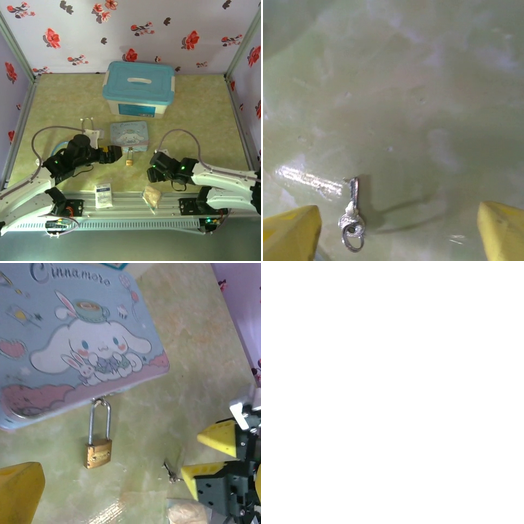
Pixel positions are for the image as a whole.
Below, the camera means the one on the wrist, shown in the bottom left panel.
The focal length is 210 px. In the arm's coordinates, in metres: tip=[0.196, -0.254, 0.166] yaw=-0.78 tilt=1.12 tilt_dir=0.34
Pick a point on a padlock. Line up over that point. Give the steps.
Padlock: pixel (98, 452)
Going straight down, the gripper lands at: (43, 475)
Error right in the image ≈ 0.045 m
Error up in the image ≈ 0.025 m
Image right, in the arm's axes = (cos(yaw), sin(yaw)) = (cos(-0.78), sin(-0.78)) = (0.711, -0.703)
Image up, in the arm's axes = (-sin(yaw), cos(yaw)) = (0.703, 0.711)
Move = error right × image right + error up × image up = 0.045 × (0.711, -0.703) + 0.025 × (0.703, 0.711) = (0.050, -0.014) m
New position = tip + move = (0.196, -0.254) + (0.050, -0.014) = (0.246, -0.268) m
Distance to move = √(0.050² + (-0.014)²) = 0.052 m
Lined up before moving (within 0.02 m)? 0.052 ≥ 0.02, so no
